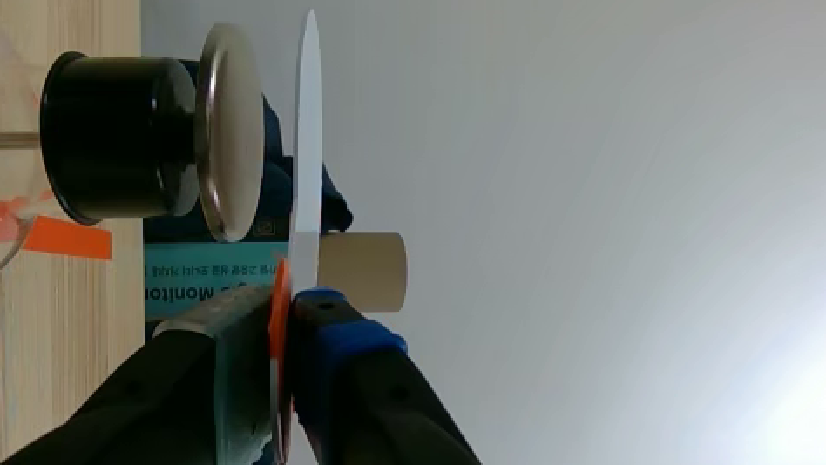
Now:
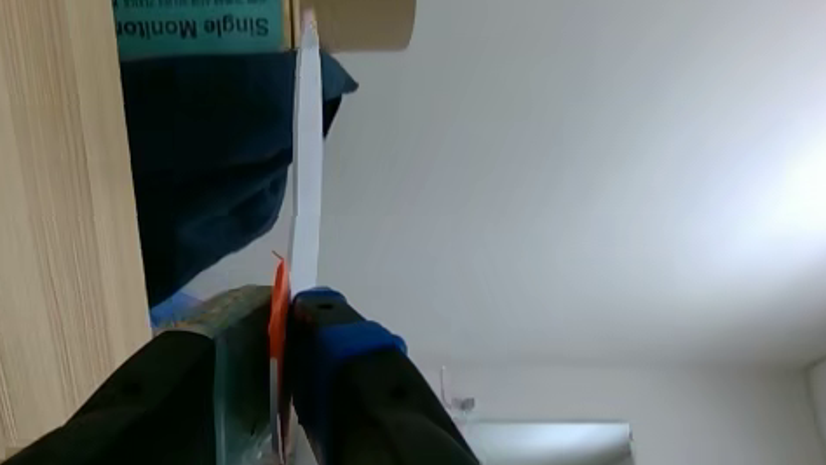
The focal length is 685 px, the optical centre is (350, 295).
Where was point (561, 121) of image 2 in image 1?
[550, 363]
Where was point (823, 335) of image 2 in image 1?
out of view
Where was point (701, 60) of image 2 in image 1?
[673, 308]
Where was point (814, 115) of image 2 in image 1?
[788, 357]
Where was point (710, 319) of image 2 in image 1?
out of view
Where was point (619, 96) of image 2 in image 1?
[602, 341]
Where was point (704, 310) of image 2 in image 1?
out of view
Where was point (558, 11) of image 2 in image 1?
[537, 267]
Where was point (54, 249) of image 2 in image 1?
out of view
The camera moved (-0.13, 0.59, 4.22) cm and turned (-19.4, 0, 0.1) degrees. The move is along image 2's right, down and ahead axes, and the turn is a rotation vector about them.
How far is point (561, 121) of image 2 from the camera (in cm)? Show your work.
In image 1: (550, 363)
Lens distortion: small
Without the rotation = (550, 363) rotated by (19.4, 0, -0.1) degrees = (555, 127)
Shift in x = 555 - 561 = -6 px, too small to triangulate
Depth ~ 135.0 cm
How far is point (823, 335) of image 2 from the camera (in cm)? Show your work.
In image 1: out of view, so can't triangulate
Depth ~ 215.9 cm
